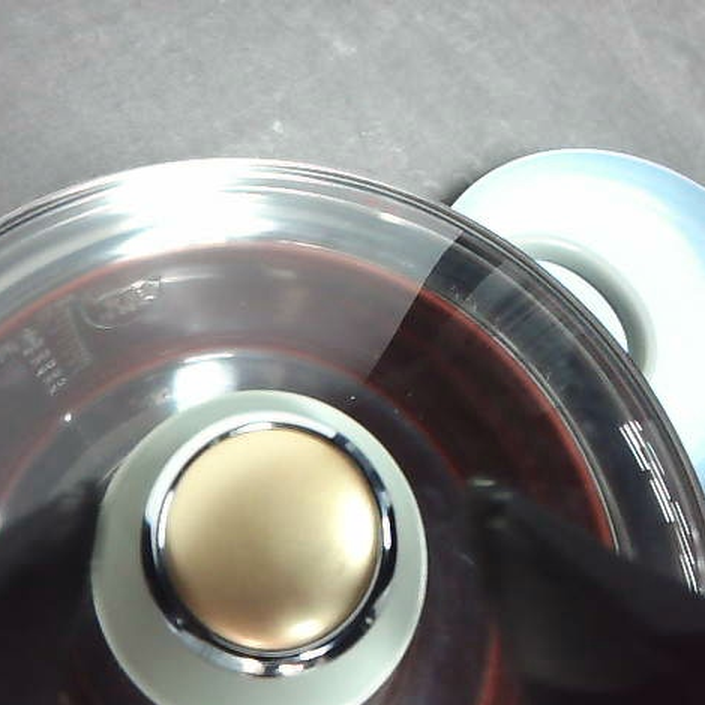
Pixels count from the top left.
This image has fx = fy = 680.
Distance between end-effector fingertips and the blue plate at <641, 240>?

329 millimetres.

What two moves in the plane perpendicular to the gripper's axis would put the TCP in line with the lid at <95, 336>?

Left by 62 millimetres, up by 1 millimetre.

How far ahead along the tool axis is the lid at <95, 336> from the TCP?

96 millimetres.

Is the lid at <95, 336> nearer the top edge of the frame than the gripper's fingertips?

Yes.

